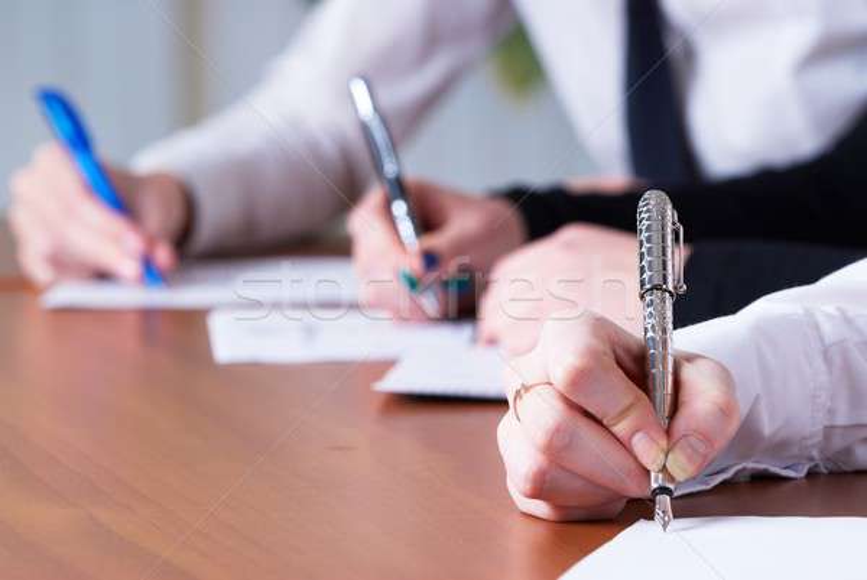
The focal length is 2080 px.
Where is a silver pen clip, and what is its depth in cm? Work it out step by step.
Pixel: (679, 256)
Edge pixels: (675, 211), (681, 292)
Apparent span = √((681 - 675)² + (292 - 211)²) = 81 px
Physical span ≈ 3.4 cm
Depth = focal length × physical span / apparent span = 2080 × 3.4 / 81 = 87.3 cm
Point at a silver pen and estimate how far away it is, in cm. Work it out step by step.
Pixel: (661, 320)
Edge pixels: (658, 190), (663, 528)
Apparent span = √((663 - 658)² + (528 - 190)²) = 338 px
Physical span ≈ 13.9 cm
Depth = focal length × physical span / apparent span = 2080 × 13.9 / 338 = 85.5 cm
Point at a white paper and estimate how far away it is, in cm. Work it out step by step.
Pixel: (221, 287)
Edge pixels: (42, 298), (354, 278)
Apparent span = √((354 - 42)² + (298 - 278)²) = 313 px
Physical span ≈ 21.4 cm
Depth = focal length × physical span / apparent span = 2080 × 21.4 / 313 = 142.2 cm
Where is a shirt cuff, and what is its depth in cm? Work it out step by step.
Pixel: (766, 391)
Edge pixels: (760, 301), (770, 473)
Apparent span = √((770 - 760)² + (473 - 301)²) = 172 px
Physical span ≈ 7.6 cm
Depth = focal length × physical span / apparent span = 2080 × 7.6 / 172 = 91.9 cm
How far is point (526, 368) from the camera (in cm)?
87.6
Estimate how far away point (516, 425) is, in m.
0.877
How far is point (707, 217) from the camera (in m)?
1.402
